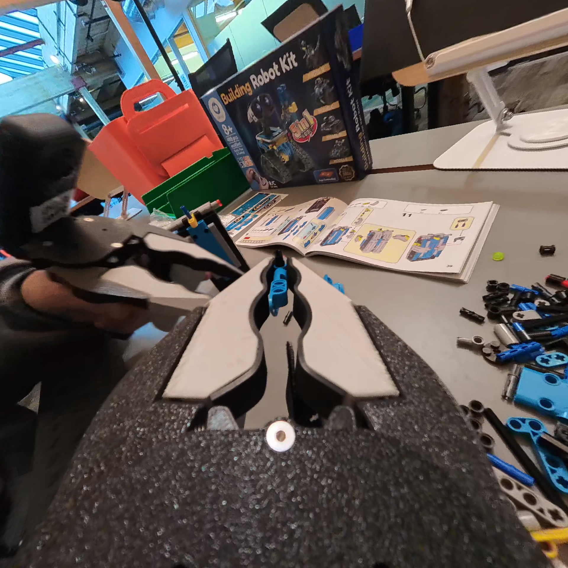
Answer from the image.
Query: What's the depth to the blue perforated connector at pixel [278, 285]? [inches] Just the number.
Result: 4.6
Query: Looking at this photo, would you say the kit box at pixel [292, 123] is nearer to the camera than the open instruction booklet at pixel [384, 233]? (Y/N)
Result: N
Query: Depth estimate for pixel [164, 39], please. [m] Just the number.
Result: 4.950
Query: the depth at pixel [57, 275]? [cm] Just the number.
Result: 17.3
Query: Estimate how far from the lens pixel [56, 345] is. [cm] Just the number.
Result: 27.0
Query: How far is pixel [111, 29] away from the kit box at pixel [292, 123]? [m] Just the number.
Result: 7.328
